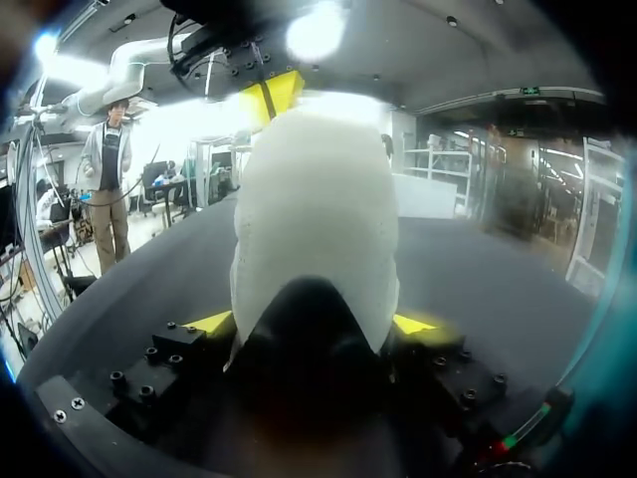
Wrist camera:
which is deeper point x=480, y=261 or point x=415, y=214
Answer:
point x=415, y=214
What is the direct line distance between point x=480, y=261 and point x=415, y=214 in cm? Round it.
Answer:
25
Please give distance of point x=477, y=155 from point x=297, y=270. Answer in cm. Round it.
Answer:
368
Let me know the depth of point x=142, y=307. Answer in cm. Round it.
Answer:
13
Which is nearer to the camera, would you say: point x=477, y=155 or point x=297, y=270?
Answer:
point x=297, y=270
please estimate depth for point x=145, y=215
Answer in cm. Round it.
Answer:
358
At what distance from the camera does point x=334, y=311 appear in cm? Round it.
Answer:
7
How far is point x=145, y=215 from point x=142, y=307 in cm? Round it.
Answer:
498
